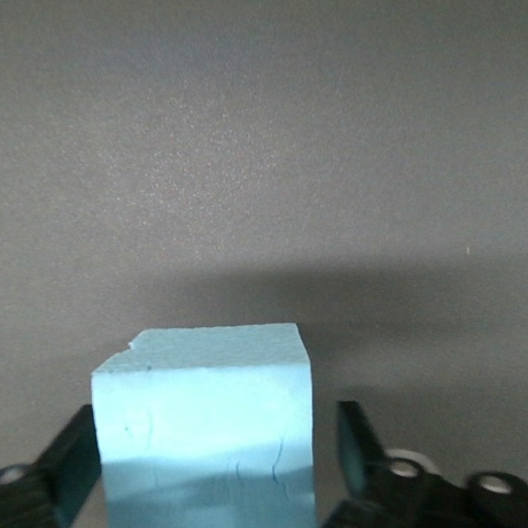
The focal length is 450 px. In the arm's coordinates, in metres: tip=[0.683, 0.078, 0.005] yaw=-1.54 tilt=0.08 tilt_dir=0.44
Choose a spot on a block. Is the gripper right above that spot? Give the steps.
Block: at (207, 428)
Going straight down, the gripper lands at: (223, 436)
Error right in the image ~ 0.002 m
Error up in the image ~ 0.024 m
Image right, in the arm's axes = (cos(yaw), sin(yaw)) = (cos(-1.54), sin(-1.54)) = (0.031, -1.000)
Image up, in the arm's axes = (-sin(yaw), cos(yaw)) = (1.000, 0.031)
Move = error right * image right + error up * image up = 0.002 * (0.031, -1.000) + 0.024 * (1.000, 0.031) = (0.024, -0.001) m
New position = tip + move = (0.683, 0.078) + (0.024, -0.001) = (0.707, 0.077) m
Length of the move = sqrt(0.024**2 + (-0.001)**2) = 0.024 m
Lined up (within 0.02 m)? 0.024 >= 0.02, so no
